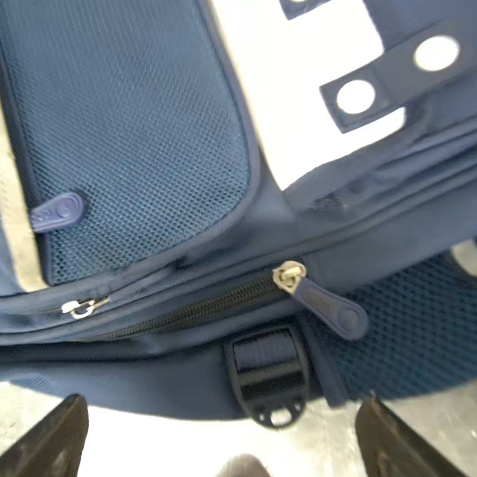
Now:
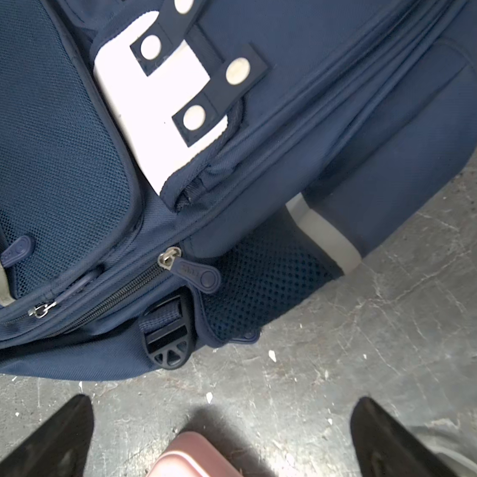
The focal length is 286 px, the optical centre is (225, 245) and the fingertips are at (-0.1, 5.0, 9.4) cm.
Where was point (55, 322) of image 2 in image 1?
[94, 324]
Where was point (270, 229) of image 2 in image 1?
[427, 267]
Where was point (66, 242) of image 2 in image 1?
[139, 218]
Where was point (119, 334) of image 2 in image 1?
[190, 360]
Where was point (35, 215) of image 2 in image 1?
[91, 166]
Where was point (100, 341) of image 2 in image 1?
[160, 364]
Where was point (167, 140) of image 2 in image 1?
[311, 116]
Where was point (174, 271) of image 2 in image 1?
[299, 296]
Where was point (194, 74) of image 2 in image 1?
[362, 38]
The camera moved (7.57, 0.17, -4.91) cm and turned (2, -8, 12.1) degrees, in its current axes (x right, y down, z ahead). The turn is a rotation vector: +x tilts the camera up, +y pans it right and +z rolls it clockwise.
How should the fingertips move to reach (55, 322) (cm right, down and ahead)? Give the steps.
Same point in image 1: (94, 324)
Lens distortion: small
With the camera's turn undone = (94, 324) rotated by (-2, 8, -12.1) degrees = (158, 352)
Shift in x = 158 - 55 = 103 px
Pixels from centre = 158 - 225 = -67 px
Depth = (focal length · move right - pixels from centre · move ahead) / shift = (286 · 7.57 - (-67) · (-4.91)) / 103 = (2165.02 - 328.97) / 103 = 1836.05 / 103 = 17.8 cm
Right of the camera ≈ -10.5 cm
Down from the camera ≈ 4.5 cm
From the fingertips = (right, down, depth) - fingertips = (-10.5, 4.5, 17.8) - (-0.1, 5.0, 9.4) = (-10.4, -0.5, 8.4) cm
Would closing now pinch that exact spot? no
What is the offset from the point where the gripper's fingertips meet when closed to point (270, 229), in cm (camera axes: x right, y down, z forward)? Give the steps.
Same point in image 1: (427, 267)
Lens distortion: small
With the camera's turn undone = (427, 267) rotated by (-2, 8, -12.1) degrees = (495, 228)
Shift in x = 495 - 270 = 225 px
Pixels from centre = 495 - 225 = 270 px
Depth = (focal length · move right - pixels from centre · move ahead) / shift = (286 · 7.57 - 270 · (-4.91)) / 225 = (2165.02 - (-1325.7)) / 225 = 3490.72 / 225 = 15.5 cm
Right of the camera = (x - centre x) · depth / focal length = (270 - 225) · 15.5 / 286 = 2.4 cm
Down from the camera = (y - centre y) · depth / focal length = (229 - 245) · 15.5 / 286 = -0.9 cm
From the fingertips = (right, down, depth) - fingertips = (2.4, -0.9, 15.5) - (-0.1, 5.0, 9.4) = (2.5, -5.9, 6.1) cm
Would closing now pinch that exact spot? no
